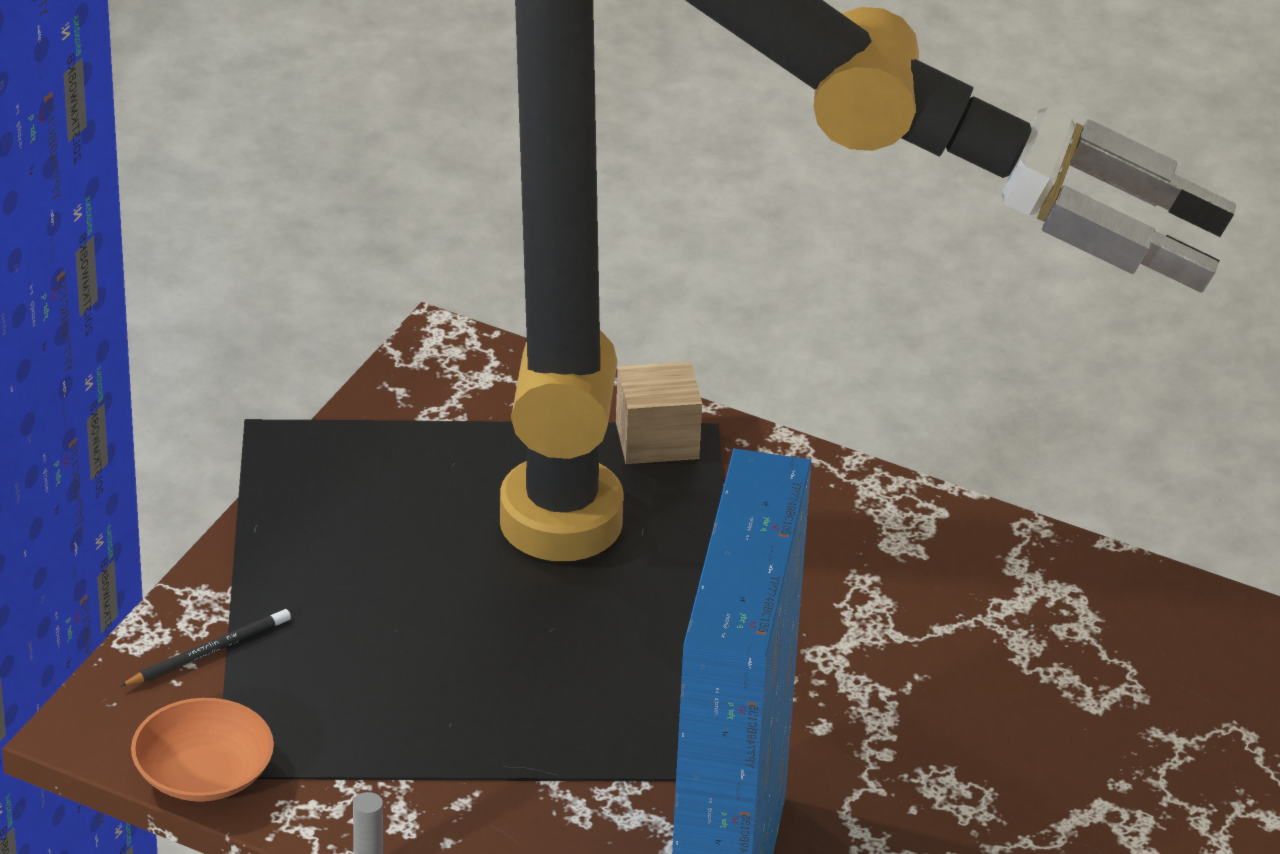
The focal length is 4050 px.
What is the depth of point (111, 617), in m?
3.621
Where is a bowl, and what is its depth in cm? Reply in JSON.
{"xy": [202, 748], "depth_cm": 284.9}
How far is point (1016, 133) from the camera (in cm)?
282.2
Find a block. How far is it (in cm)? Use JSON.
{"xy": [658, 412], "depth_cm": 308.9}
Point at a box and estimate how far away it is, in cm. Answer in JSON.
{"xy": [742, 662], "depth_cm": 250.1}
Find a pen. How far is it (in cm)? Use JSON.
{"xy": [209, 647], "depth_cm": 292.6}
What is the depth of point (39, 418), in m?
3.381
